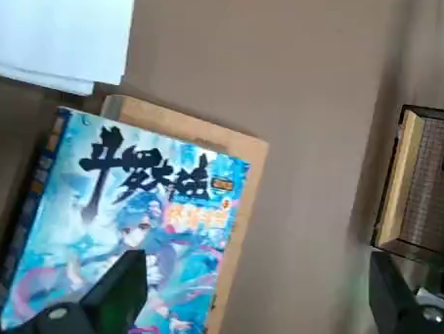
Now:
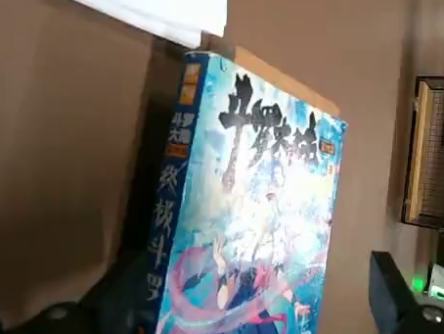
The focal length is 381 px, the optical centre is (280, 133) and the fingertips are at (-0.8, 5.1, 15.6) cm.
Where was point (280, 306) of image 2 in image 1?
[151, 320]
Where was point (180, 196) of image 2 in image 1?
[31, 225]
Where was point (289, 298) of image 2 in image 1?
[164, 314]
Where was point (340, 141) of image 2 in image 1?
[242, 178]
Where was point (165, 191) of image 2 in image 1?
[24, 219]
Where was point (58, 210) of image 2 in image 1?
out of view
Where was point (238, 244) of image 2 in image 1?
[100, 265]
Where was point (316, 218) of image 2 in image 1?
[203, 246]
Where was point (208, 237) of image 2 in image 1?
[62, 259]
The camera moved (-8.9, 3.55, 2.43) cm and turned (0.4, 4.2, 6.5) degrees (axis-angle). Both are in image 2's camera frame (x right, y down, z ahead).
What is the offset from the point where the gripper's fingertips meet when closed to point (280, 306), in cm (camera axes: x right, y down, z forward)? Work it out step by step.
Match in image 1: (151, 320)
Lens distortion: small
Without the rotation = (151, 320) rotated by (-0.4, -4.2, -6.5) degrees = (142, 344)
Parallax in x = 142 - 280 = -138 px
Pixels from centre = 142 - 280 = -138 px
Depth = (focal length * move right - pixels from centre * move ahead) / parallax = (381 * (-8.9) - (-138) * 2.43) / (-138) = (-3390.9 - (-335.34)) / (-138) = -3055.56 / (-138) = 22.1 cm
Right of the camera = (x - centre x) * depth / focal length = (280 - 280) * 22.1 / 381 = 0.0 cm
Down from the camera = (y - centre y) * depth / focal length = (306 - 133) * 22.1 / 381 = 10.0 cm
From the fingertips = (right, down, depth) - fingertips = (0.0, 10.0, 22.1) - (-0.8, 5.1, 15.6) = (0.8, 4.9, 6.5) cm
Between the fingers? no
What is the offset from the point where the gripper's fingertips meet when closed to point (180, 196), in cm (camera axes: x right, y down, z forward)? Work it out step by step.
Match in image 1: (31, 225)
Lens distortion: small
Without the rotation = (31, 225) rotated by (-0.4, -4.2, -6.5) degrees = (2, 263)
Parallax in x = 2 - 180 = -178 px
Pixels from centre = 2 - 280 = -278 px
Depth = (focal length * move right - pixels from centre * move ahead) / parallax = (381 * (-8.9) - (-278) * 2.43) / (-178) = (-3390.9 - (-675.54)) / (-178) = -2715.36 / (-178) = 15.3 cm
Right of the camera = (x - centre x) * depth / focal length = (180 - 280) * 15.3 / 381 = -4.0 cm
Down from the camera = (y - centre y) * depth / focal length = (196 - 133) * 15.3 / 381 = 2.5 cm
From the fingertips = (right, down, depth) - fingertips = (-4.0, 2.5, 15.3) - (-0.8, 5.1, 15.6) = (-3.2, -2.6, -0.3) cm
Between the fingers? no
